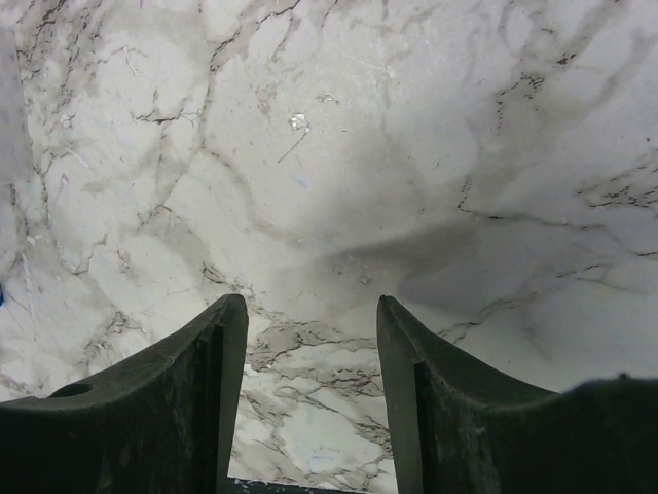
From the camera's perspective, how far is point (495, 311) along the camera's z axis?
142 mm

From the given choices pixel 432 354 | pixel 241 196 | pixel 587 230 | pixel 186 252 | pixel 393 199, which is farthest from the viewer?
pixel 186 252

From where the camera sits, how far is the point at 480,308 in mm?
144

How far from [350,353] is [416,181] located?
0.254ft

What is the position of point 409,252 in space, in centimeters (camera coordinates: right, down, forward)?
(2.7, 0.2, 14.8)

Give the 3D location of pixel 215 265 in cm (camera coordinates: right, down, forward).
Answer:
(-5.0, 0.8, 19.7)

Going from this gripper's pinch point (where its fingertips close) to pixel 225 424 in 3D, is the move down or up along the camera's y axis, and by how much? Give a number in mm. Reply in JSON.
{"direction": "down", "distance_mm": 28}

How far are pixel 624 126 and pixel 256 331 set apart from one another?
0.16 metres

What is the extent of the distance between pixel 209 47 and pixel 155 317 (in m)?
0.14

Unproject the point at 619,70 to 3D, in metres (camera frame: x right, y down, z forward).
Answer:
(0.068, -0.041, 0.103)

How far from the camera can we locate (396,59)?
126mm

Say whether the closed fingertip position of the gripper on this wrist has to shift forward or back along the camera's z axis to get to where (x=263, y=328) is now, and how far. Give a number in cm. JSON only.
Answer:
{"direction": "forward", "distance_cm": 4.9}

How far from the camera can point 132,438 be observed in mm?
63

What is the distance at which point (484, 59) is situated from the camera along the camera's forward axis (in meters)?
0.12

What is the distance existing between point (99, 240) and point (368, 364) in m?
0.16

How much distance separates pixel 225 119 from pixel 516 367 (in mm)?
133

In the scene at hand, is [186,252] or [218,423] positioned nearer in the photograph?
[218,423]

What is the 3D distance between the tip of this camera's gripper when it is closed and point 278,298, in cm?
4.0

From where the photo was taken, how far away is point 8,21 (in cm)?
20.1

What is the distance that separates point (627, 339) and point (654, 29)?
0.08 meters

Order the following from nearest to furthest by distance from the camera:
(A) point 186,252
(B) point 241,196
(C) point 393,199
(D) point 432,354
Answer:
(D) point 432,354 → (C) point 393,199 → (B) point 241,196 → (A) point 186,252

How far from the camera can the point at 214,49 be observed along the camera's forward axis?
0.506 feet

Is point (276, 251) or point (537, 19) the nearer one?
point (537, 19)

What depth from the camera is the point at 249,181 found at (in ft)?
0.56

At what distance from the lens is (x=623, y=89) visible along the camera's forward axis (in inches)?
4.10

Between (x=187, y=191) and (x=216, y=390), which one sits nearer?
(x=216, y=390)

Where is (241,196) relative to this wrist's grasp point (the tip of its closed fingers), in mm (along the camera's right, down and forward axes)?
(-28, -40, 25)
